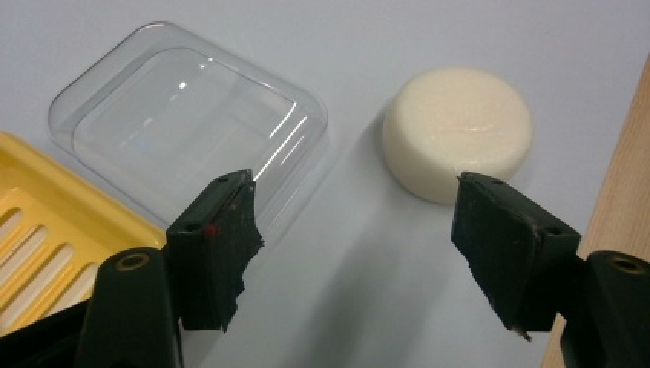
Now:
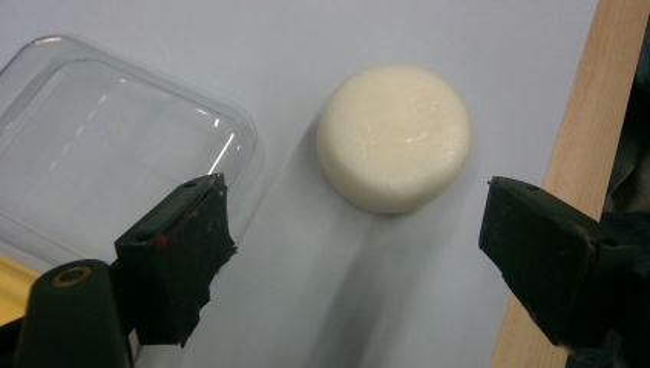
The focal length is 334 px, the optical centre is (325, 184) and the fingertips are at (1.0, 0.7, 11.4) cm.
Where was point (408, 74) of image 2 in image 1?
[476, 74]
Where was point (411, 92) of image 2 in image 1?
[478, 89]
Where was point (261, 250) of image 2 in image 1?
[315, 228]
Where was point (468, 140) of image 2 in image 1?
[530, 136]
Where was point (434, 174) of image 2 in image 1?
[497, 161]
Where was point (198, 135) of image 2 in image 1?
[271, 118]
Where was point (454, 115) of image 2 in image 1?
[518, 113]
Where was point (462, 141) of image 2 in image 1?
[524, 136]
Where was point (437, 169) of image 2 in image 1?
[500, 157]
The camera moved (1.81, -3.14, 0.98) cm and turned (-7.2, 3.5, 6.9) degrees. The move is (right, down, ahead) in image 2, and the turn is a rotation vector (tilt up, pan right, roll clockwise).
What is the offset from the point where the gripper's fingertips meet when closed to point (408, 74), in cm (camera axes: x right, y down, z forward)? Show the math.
Same point in image 1: (476, 74)
Lens distortion: small
Corrected for the turn = (476, 74) rotated by (7.2, -3.5, -6.9) degrees = (442, 12)
Parallax in y = 12 - 74 = -62 px
Pixels from centre = 12 - 184 = -172 px
Depth = (focal length * move down - pixels from centre * move ahead) / parallax = (334 * (-3.14) - (-172) * 0.98) / (-62) = (-1048.76 - (-168.56)) / (-62) = -880.2 / (-62) = 14.2 cm
Right of the camera = (x - centre x) * depth / focal length = (408 - 325) * 14.2 / 334 = 3.5 cm
Down from the camera = (y - centre y) * depth / focal length = (74 - 184) * 14.2 / 334 = -4.7 cm
From the fingertips = (right, down, depth) - fingertips = (3.5, -4.7, 14.2) - (1.0, 0.7, 11.4) = (2.5, -5.4, 2.8) cm
Is that point where the fingertips would close? no
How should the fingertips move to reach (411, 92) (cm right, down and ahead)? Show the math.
Same point in image 1: (478, 89)
Lens distortion: small
Corrected for the turn = (478, 89) rotated by (7.2, -3.5, -6.9) degrees = (445, 28)
Parallax in y = 28 - 92 = -64 px
Pixels from centre = 28 - 184 = -156 px
Depth = (focal length * move down - pixels from centre * move ahead) / parallax = (334 * (-3.14) - (-156) * 0.98) / (-64) = (-1048.76 - (-152.88)) / (-64) = -895.88 / (-64) = 14.0 cm
Right of the camera = (x - centre x) * depth / focal length = (411 - 325) * 14.0 / 334 = 3.6 cm
Down from the camera = (y - centre y) * depth / focal length = (92 - 184) * 14.0 / 334 = -3.9 cm
From the fingertips = (right, down, depth) - fingertips = (3.6, -3.9, 14.0) - (1.0, 0.7, 11.4) = (2.6, -4.6, 2.6) cm
Is that point where the fingertips would close? no
